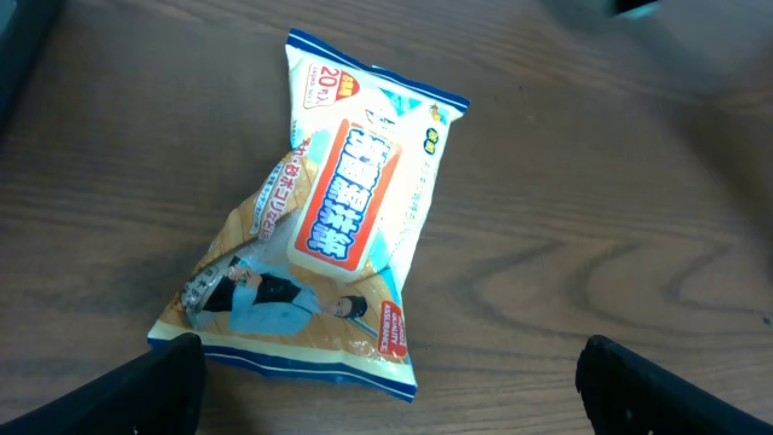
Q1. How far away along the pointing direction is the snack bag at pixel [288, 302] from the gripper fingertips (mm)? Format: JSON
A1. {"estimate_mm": 93}

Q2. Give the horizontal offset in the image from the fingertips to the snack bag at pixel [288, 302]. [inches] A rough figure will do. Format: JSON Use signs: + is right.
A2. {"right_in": -2}

